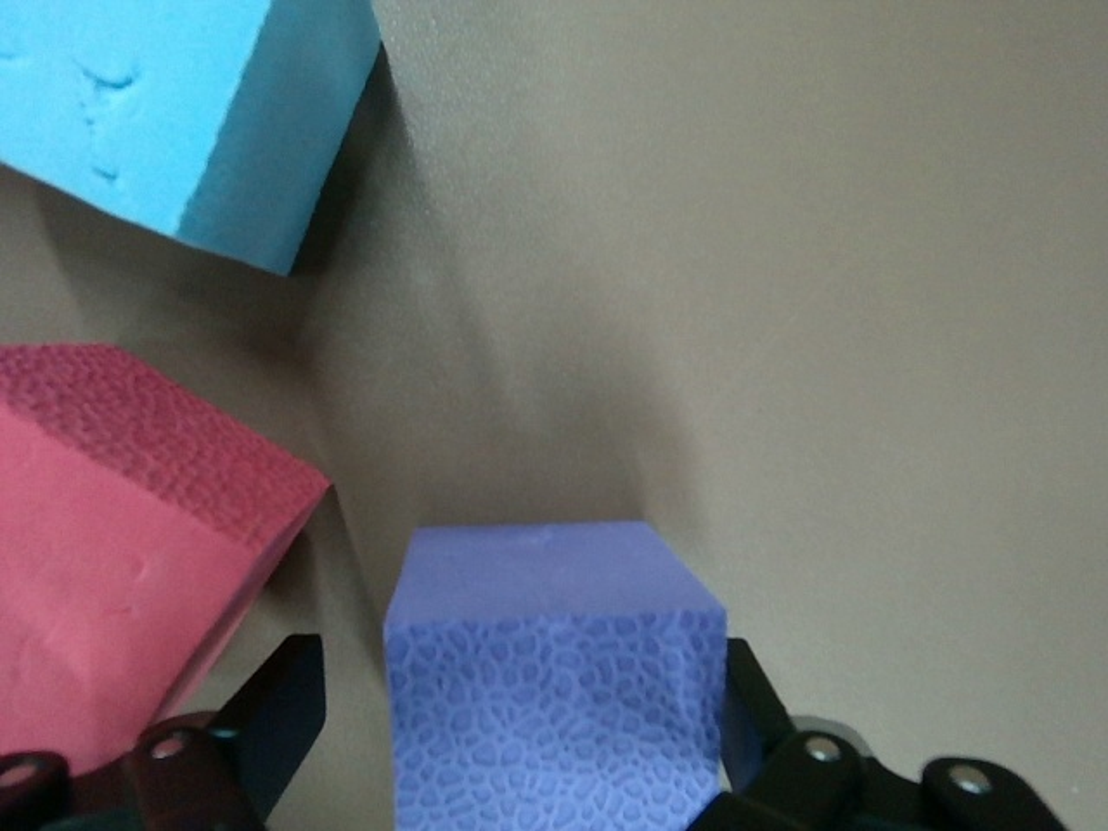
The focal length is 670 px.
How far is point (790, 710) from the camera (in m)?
0.191
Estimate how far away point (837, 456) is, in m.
0.182
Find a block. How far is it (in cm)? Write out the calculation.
Position in the image: (556, 653)
Edge pixels: (388, 676), (722, 676)
Size in pixels = 722 - 388 = 334 px
True size ~ 5.8 cm
Depth = focal length * true size / size in pixels = 670 * 5.8 / 334 = 11.6 cm
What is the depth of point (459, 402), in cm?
16.8
